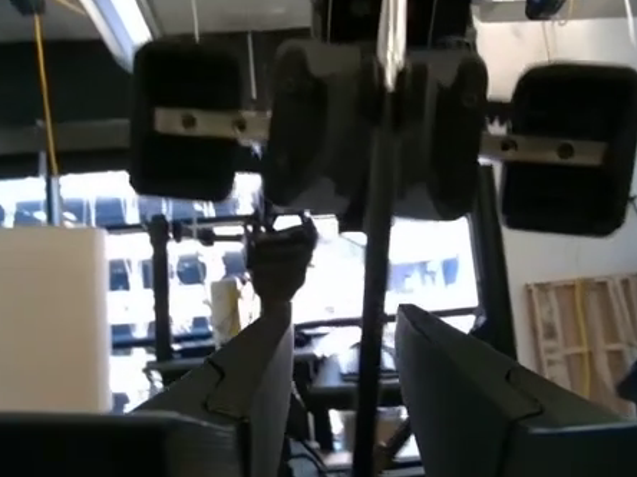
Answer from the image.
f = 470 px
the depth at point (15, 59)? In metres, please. 3.245 m.
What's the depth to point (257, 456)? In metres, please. Roughly 0.066 m.
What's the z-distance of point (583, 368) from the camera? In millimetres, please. The camera is 3393 mm from point (583, 368).
